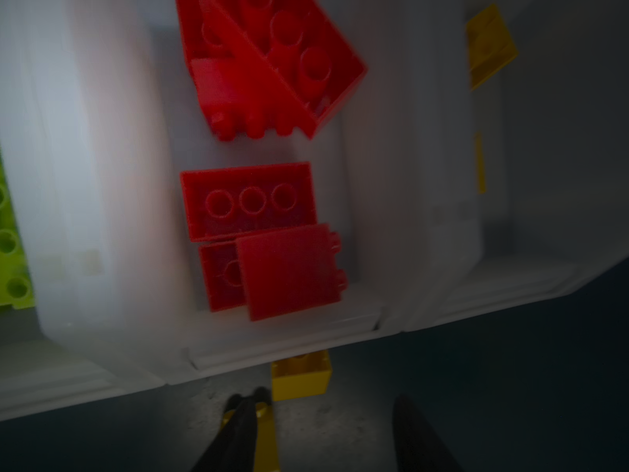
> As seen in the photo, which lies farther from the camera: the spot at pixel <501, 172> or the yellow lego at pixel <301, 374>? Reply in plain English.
Looks like the spot at pixel <501, 172>.
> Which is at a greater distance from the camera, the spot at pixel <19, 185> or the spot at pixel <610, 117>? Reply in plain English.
I'd go with the spot at pixel <610, 117>.
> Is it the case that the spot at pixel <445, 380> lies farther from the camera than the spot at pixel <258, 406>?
Yes.
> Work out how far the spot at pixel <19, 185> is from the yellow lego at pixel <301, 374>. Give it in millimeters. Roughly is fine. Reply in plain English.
Estimated: 124 millimetres.
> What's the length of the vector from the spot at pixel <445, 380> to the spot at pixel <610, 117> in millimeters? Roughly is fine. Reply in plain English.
Around 170 millimetres, point to point.
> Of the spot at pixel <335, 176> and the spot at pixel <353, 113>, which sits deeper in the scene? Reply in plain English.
the spot at pixel <335, 176>
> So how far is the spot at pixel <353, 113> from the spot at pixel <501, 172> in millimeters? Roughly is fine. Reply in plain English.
About 123 millimetres.
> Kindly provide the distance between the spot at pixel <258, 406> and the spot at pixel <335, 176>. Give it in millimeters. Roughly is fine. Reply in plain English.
It comes to 140 millimetres.
